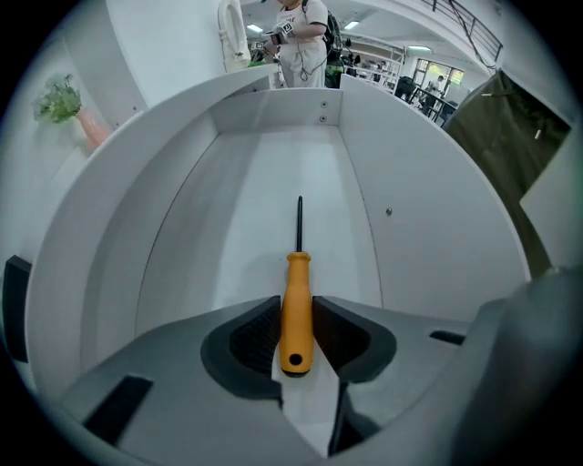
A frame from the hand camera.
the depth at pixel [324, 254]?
13.3 centimetres

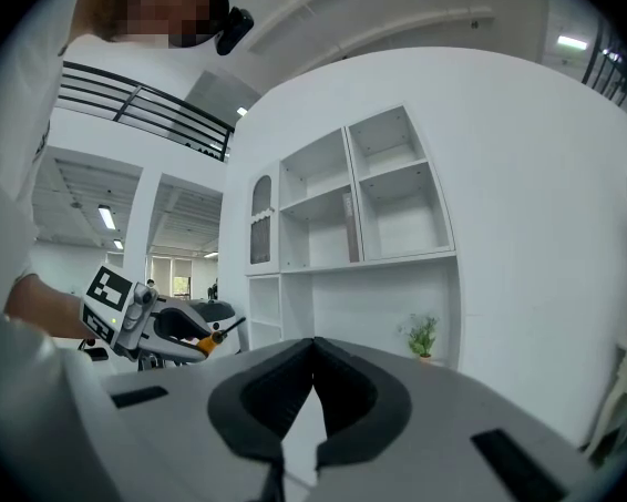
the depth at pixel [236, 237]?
155.3 centimetres

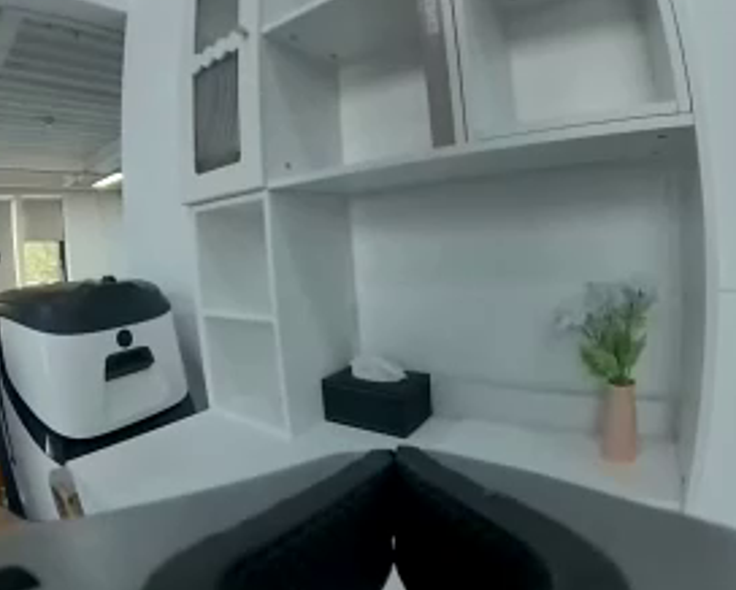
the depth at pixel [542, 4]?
59.4 centimetres

